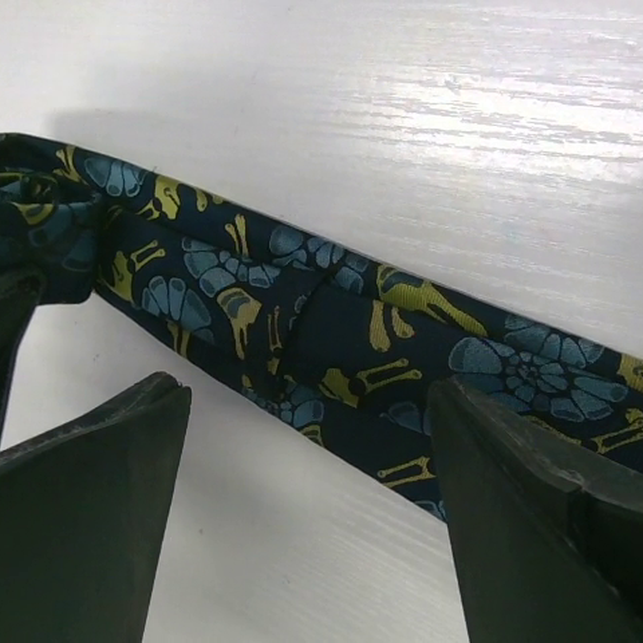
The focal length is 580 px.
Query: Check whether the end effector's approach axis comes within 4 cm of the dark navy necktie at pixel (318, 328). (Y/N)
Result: Y
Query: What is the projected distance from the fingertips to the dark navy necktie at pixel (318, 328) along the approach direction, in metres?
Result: 0.033
